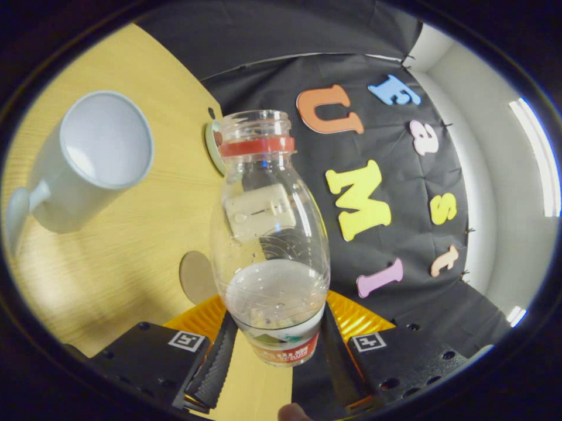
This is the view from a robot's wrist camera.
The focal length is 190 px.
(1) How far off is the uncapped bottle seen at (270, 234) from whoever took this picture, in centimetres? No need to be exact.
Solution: 8 cm.
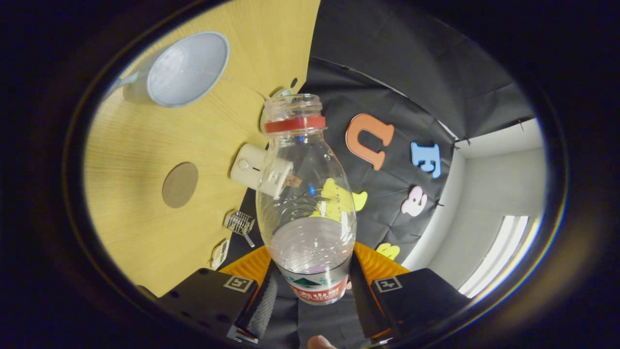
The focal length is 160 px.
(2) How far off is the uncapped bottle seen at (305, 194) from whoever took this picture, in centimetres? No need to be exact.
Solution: 8 cm.
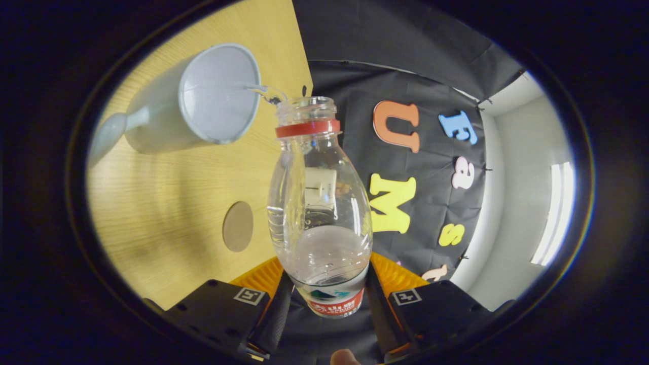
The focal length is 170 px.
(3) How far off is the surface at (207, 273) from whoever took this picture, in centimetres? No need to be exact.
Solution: 19 cm.
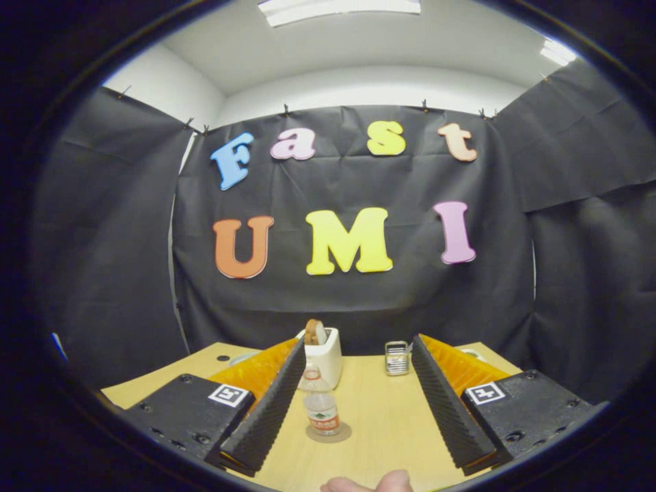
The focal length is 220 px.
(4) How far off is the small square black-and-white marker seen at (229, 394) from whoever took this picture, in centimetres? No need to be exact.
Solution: 6 cm.
